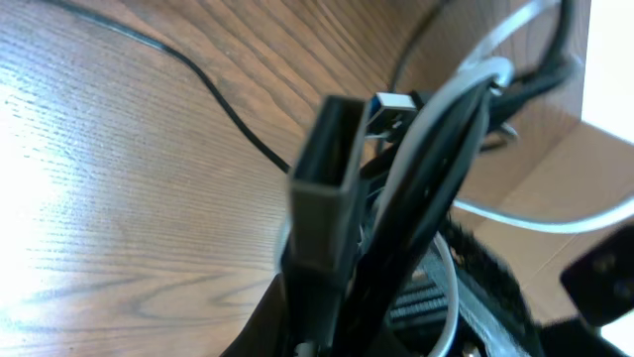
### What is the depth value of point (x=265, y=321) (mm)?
About 65mm.

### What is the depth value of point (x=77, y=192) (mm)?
About 208mm.

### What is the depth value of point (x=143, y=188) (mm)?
About 233mm.

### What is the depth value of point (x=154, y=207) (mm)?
About 249mm.

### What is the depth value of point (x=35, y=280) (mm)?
About 230mm.

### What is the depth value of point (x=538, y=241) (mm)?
About 783mm.

